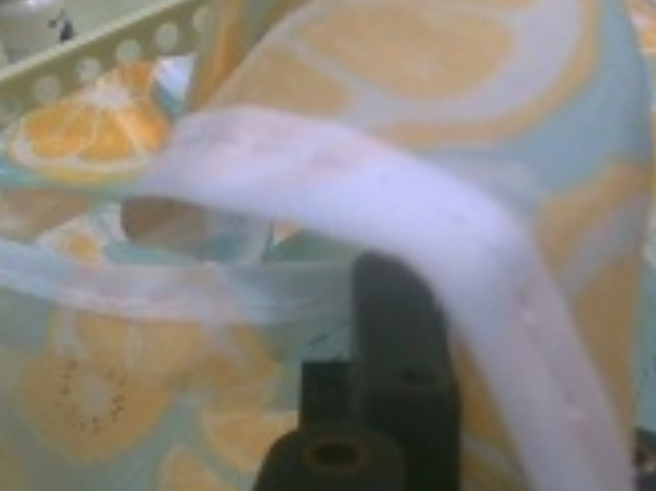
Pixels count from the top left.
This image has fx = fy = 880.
Is it the spot at (46,22) or the spot at (408,428) that's closer to the camera?

spot at (408,428)

Is it the spot at (428,348) or the spot at (154,46) that's closer to the camera?

spot at (428,348)

Based on this photo, what's the distance between the spot at (408,428) and the spot at (452,408), in m? Number only.

0.004

What's the depth to the spot at (452,408), in m? Number only.

0.079

Tell me if the spot at (444,484) is beyond 0.2 metres from the camera.

no

How far back from the lens is the spot at (601,480), in m? Number only.

0.065

What is the Euclidean distance between the spot at (154,46) and the spot at (601,480), in m? Number only.

0.264

